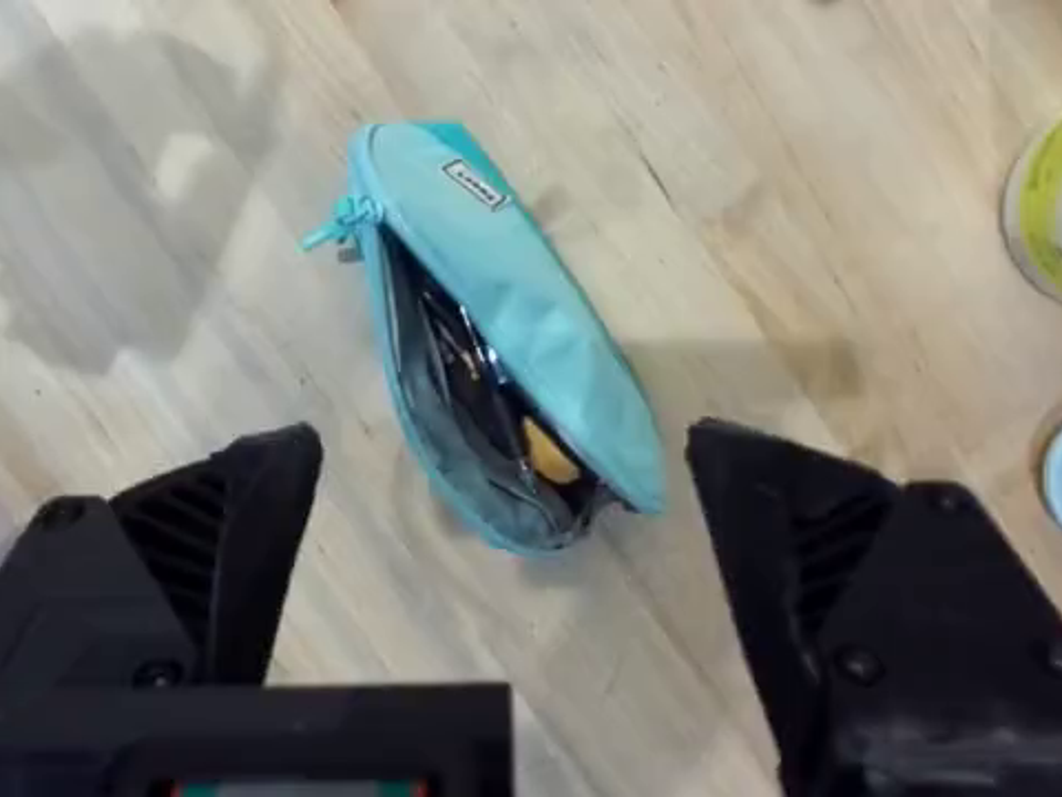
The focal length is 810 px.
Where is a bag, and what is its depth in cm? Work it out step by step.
Pixel: (543, 364)
Endpoints: (367, 125), (587, 532)
Size in pixels = sqrt((587 - 367)^2 + (532 - 125)^2) = 463 px
Physical size: about 23.0 cm
Distance = focal length * physical size / size in pixels = 810 * 23.0 / 463 = 40.2 cm
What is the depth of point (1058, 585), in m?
0.438
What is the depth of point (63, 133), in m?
0.457
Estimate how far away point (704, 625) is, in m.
0.454
